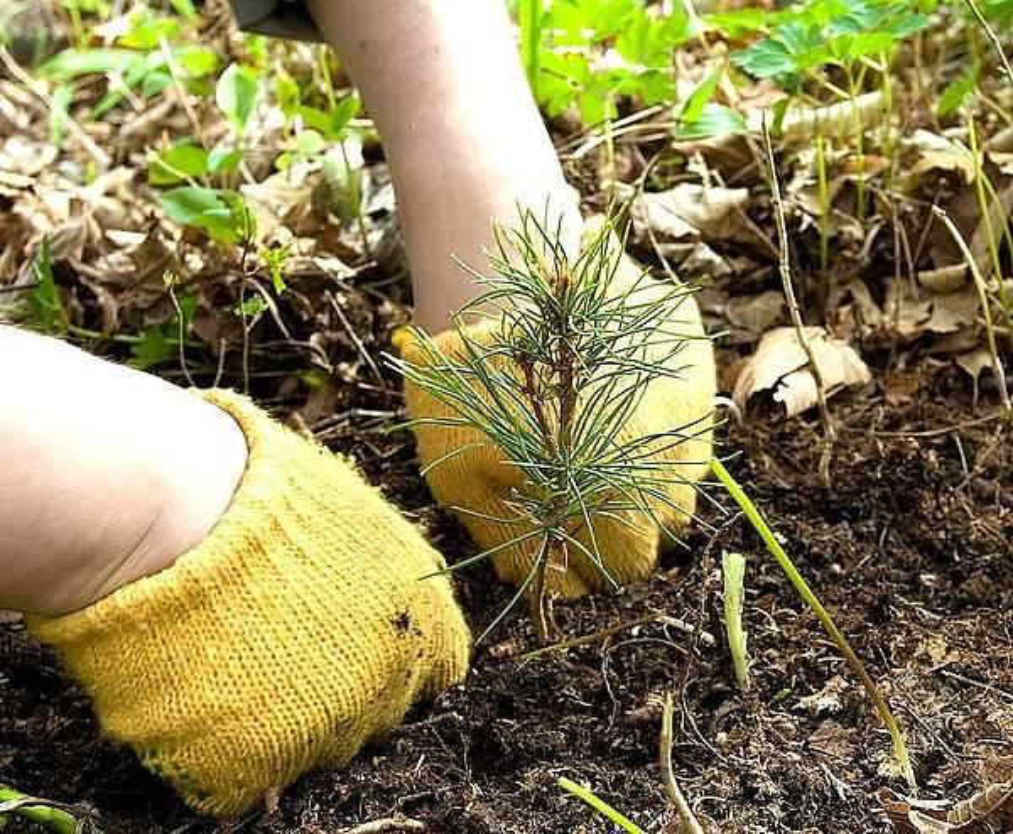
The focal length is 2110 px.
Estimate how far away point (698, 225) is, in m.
0.97
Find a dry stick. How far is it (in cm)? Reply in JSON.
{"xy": [794, 303], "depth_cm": 79.5}
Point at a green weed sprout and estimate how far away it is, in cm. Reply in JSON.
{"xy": [559, 394], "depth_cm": 69.1}
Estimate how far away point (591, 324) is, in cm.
68.3
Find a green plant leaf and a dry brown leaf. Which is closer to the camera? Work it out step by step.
Green plant leaf: at (90, 63), depth ≈ 117.9 cm
Dry brown leaf: at (696, 216), depth ≈ 97.0 cm
Depths: 97.0 < 117.9
Closer to the camera: dry brown leaf
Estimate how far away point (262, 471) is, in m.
0.73
